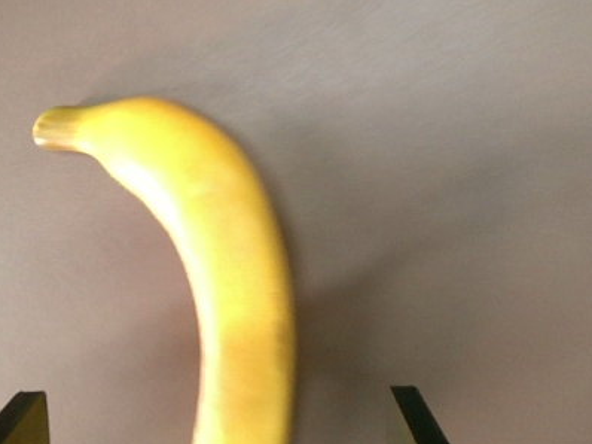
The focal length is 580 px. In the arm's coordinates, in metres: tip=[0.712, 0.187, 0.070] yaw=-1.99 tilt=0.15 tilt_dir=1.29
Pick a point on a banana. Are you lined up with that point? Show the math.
Banana: at (191, 176)
Where the gripper would land: (244, 349)
Error right in the picture ≈ -0.019 m
Error up in the picture ≈ 0.060 m
Picture right, in the arm's axes = (cos(yaw), sin(yaw)) = (cos(-1.99), sin(-1.99)) = (-0.407, -0.913)
Picture up, in the arm's axes = (-sin(yaw), cos(yaw)) = (0.913, -0.407)
Move = error right × picture right + error up × picture up = -0.019 × (-0.407, -0.913) + 0.060 × (0.913, -0.407) = (0.063, -0.007) m
Goal = tip + move = (0.712, 0.187) + (0.063, -0.007) = (0.775, 0.180) m
Distance to move = √(0.063² + (-0.007)²) = 0.063 m
Lined up (within 0.02 m)? 0.063 ≥ 0.02, so no
